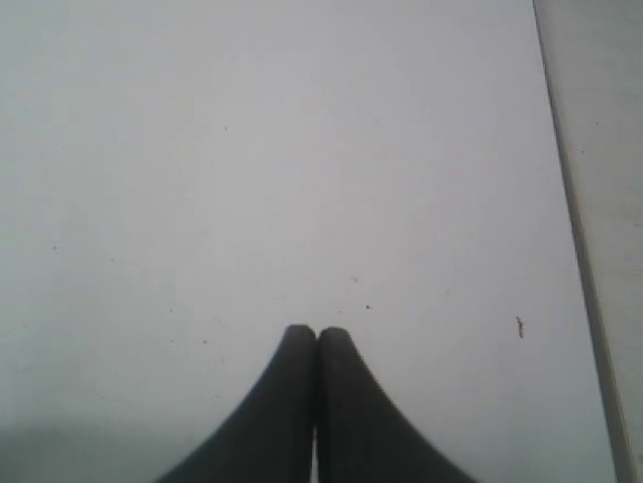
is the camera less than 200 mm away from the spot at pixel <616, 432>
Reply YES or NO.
NO.

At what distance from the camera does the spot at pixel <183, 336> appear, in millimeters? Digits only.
331

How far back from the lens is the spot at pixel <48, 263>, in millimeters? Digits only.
334

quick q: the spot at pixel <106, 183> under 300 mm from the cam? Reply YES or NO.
NO.

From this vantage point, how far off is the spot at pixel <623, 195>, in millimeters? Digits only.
437

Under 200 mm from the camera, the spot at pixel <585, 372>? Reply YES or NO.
NO.

